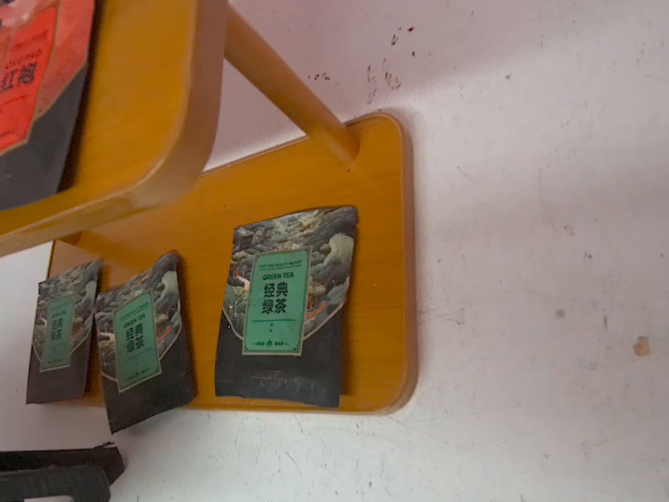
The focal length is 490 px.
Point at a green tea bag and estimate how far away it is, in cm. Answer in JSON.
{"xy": [144, 345], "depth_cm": 29.3}
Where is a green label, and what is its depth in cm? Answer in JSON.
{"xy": [275, 317], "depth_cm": 24.3}
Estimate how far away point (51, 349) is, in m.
0.36
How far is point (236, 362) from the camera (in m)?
0.25
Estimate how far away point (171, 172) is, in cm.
11.4
